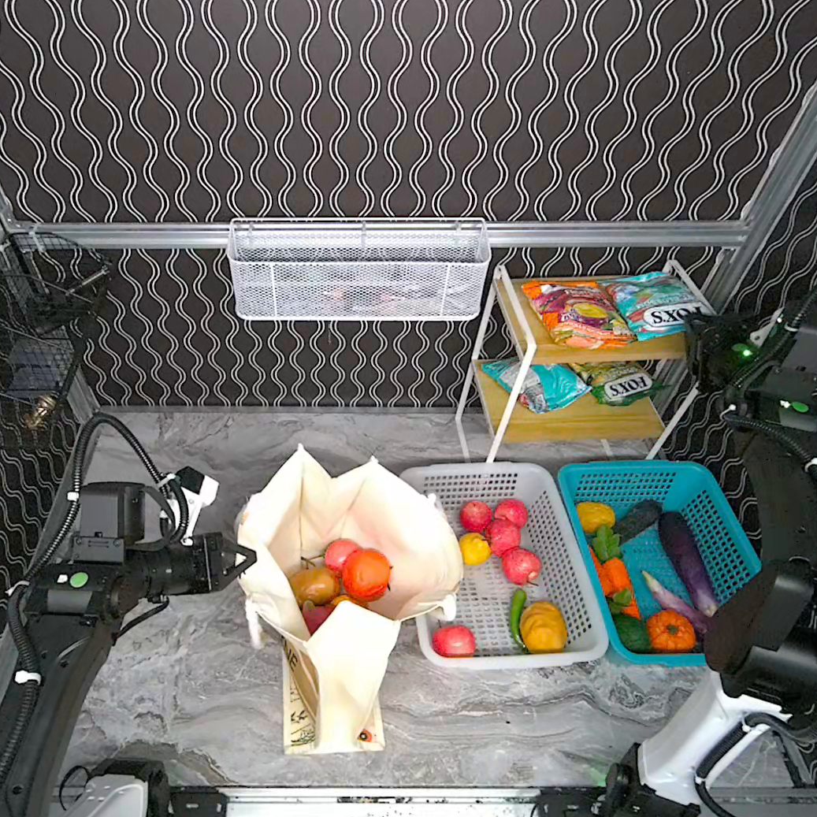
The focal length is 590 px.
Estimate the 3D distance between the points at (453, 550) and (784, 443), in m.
0.37
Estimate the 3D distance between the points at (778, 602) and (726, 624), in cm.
6.2
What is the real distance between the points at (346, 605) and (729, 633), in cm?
36.3
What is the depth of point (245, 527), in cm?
75.9
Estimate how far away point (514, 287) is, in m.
0.90
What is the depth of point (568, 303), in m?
0.85
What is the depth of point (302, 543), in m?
0.99
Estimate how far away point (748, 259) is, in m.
0.96
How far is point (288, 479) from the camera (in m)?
0.77
